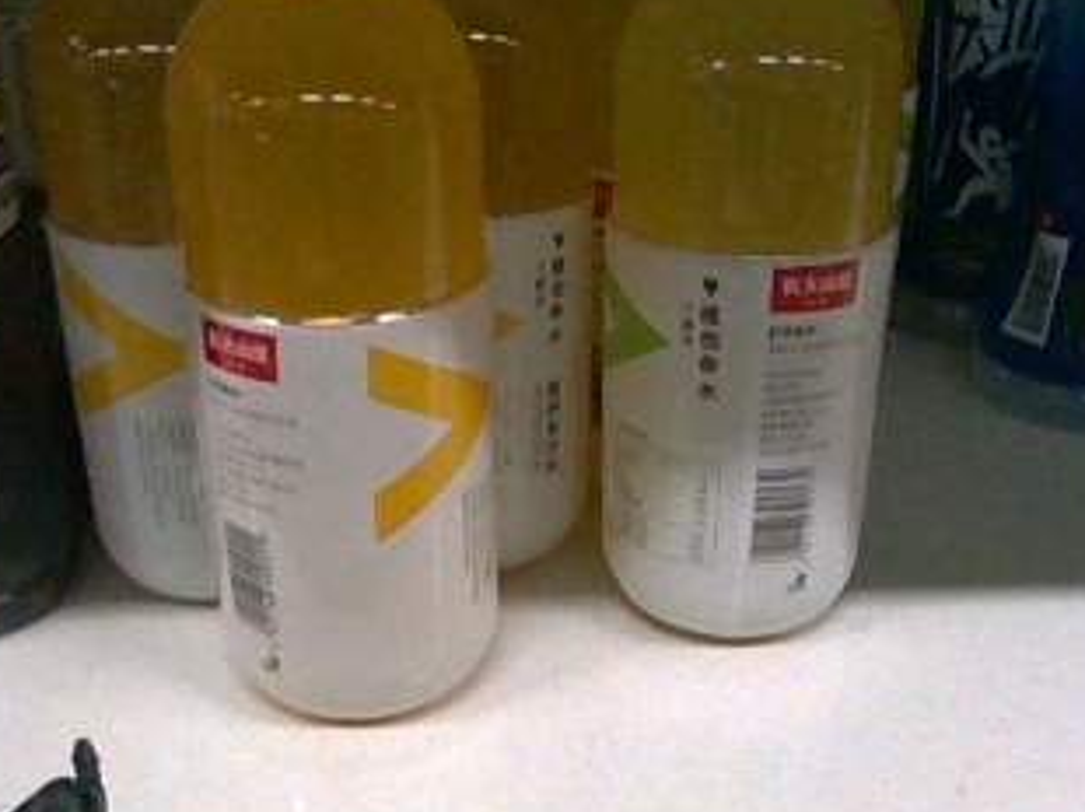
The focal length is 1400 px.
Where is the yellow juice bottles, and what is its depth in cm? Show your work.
Pixel: (334, 288)
Edge pixels: (186, 286), (490, 265)
Apparent span = sqrt((490 - 186)^2 + (286 - 265)^2) = 305 px
Actual span: about 6.1 cm
Distance = focal length * actual span / apparent span = 1400 * 6.1 / 305 = 28.0 cm
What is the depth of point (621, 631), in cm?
34.8
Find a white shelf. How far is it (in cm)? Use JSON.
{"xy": [1034, 729], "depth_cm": 31.9}
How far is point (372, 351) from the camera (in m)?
0.273
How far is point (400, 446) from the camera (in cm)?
28.5
